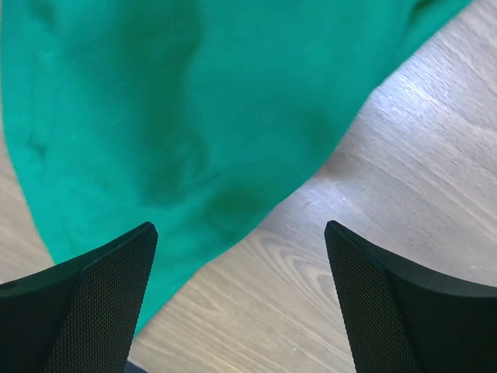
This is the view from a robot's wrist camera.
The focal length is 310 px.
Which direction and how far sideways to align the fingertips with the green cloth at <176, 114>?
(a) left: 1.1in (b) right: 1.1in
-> (a) left: 1.1in
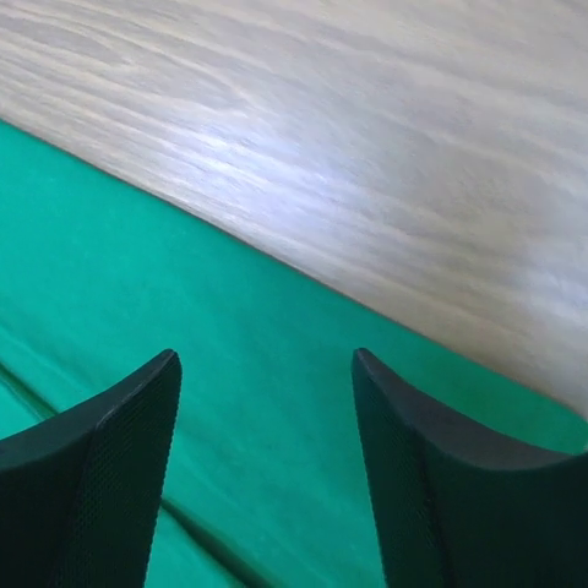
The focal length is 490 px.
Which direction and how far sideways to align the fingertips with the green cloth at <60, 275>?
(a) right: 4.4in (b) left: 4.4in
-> (b) left: 4.4in
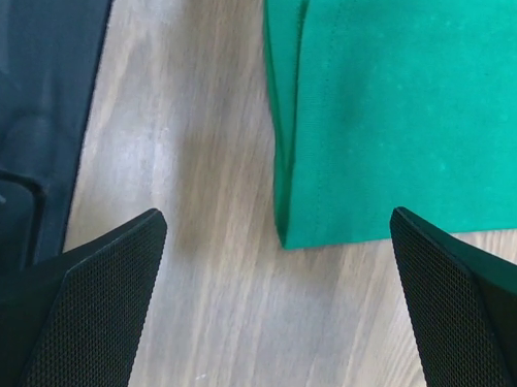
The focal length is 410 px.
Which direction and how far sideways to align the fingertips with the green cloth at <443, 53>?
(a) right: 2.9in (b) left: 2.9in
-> (a) right: 2.9in
